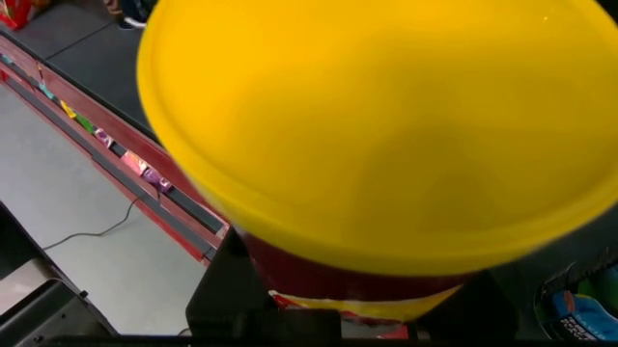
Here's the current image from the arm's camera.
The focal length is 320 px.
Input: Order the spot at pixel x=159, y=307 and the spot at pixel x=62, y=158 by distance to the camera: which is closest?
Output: the spot at pixel x=159, y=307
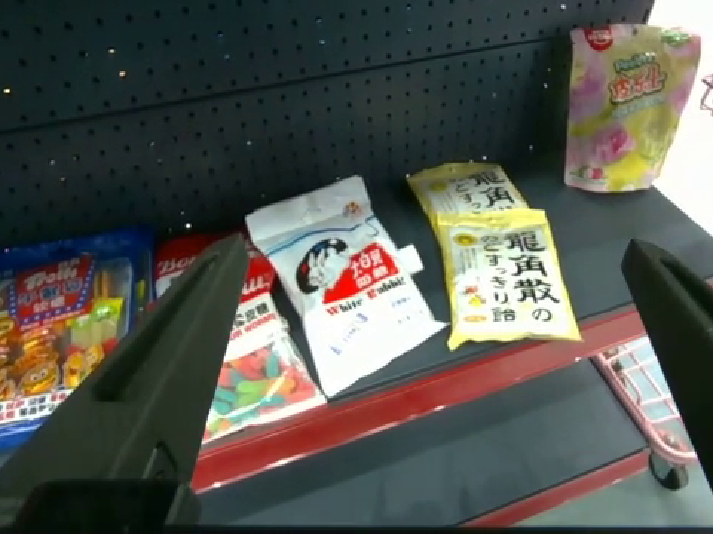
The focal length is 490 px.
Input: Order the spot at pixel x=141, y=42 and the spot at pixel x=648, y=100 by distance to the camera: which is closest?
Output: the spot at pixel x=141, y=42
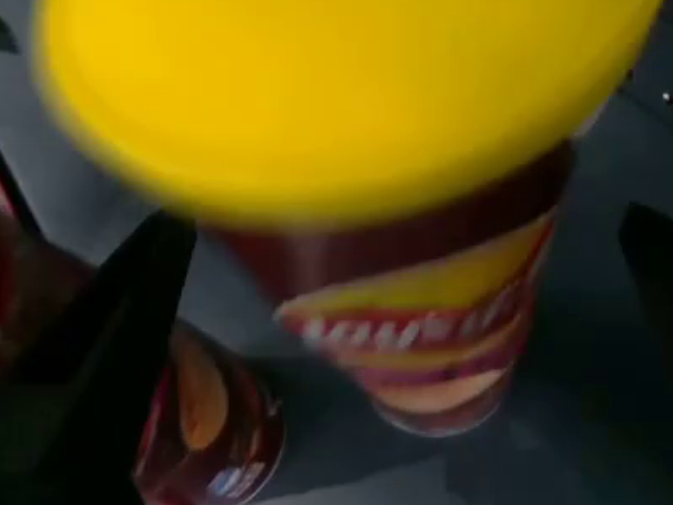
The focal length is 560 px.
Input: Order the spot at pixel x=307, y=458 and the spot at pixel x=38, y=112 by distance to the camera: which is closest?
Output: the spot at pixel x=307, y=458
